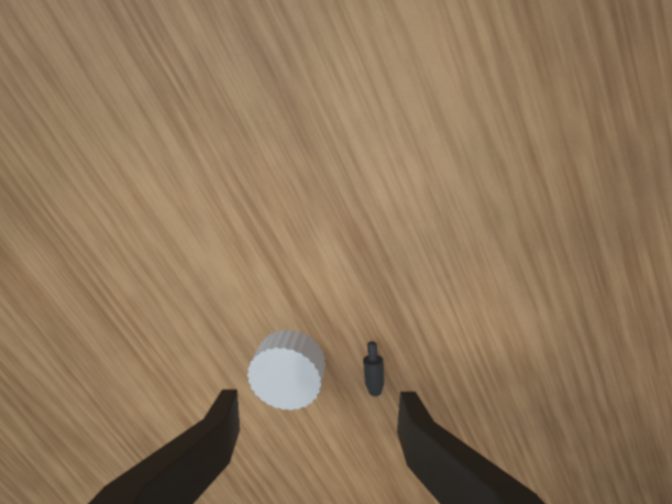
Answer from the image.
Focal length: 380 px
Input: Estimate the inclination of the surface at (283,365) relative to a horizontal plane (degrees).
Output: 0
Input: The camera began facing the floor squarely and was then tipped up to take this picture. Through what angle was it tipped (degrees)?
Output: 18
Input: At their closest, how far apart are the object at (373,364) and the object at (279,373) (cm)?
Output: 2
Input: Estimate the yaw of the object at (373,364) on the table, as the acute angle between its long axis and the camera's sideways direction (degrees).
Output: 84
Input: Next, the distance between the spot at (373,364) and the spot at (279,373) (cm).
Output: 5
